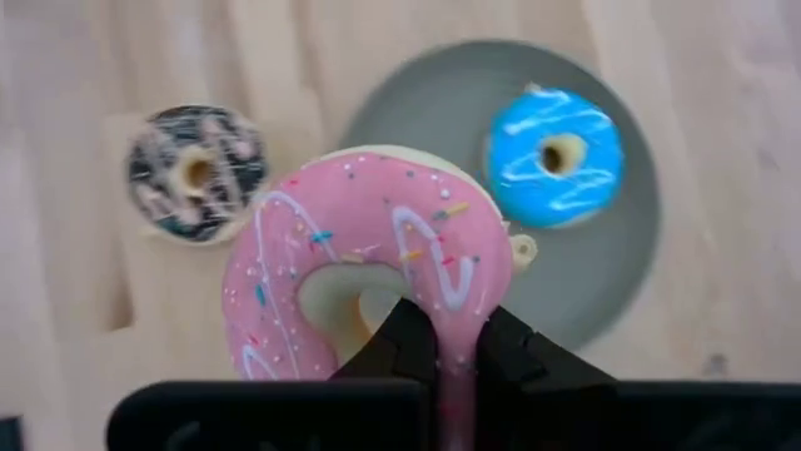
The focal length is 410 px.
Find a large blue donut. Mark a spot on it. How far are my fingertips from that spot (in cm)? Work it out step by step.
Where the fingertips would meet: pixel (441, 296), depth: about 10.9 cm
Large blue donut: pixel (543, 199), depth: about 23.3 cm
Ahead = object depth - fingertip depth = 23.3 - 10.9 = 12.4 cm
Right of the fingertips: about 7.1 cm
Down from the fingertips: about -3.4 cm
Total distance = sqrt(ahead^2 + right^2 + down^2) = sqrt(12.4^2 + 7.1^2 + (-3.4)^2) = 14.7 cm
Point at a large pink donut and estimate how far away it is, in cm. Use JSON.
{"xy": [368, 207], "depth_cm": 8.5}
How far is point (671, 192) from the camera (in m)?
0.27
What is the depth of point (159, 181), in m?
0.22
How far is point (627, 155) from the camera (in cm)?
24.8
